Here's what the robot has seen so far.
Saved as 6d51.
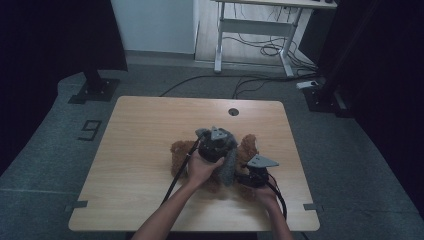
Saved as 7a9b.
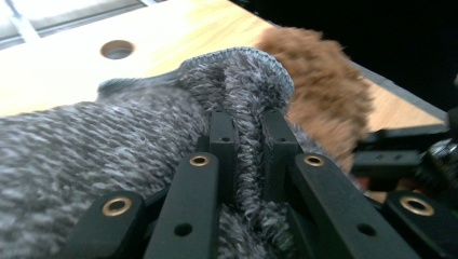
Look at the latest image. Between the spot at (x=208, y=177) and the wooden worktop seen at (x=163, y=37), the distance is 362 millimeters.
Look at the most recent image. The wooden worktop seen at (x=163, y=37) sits 376 millimeters from the camera.
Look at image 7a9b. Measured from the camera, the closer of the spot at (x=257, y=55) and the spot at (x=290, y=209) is the spot at (x=290, y=209).
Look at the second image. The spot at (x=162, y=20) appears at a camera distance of 405 millimeters.
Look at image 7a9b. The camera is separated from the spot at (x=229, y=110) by 105 millimeters.
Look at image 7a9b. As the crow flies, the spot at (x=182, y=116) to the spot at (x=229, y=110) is 23 millimeters.
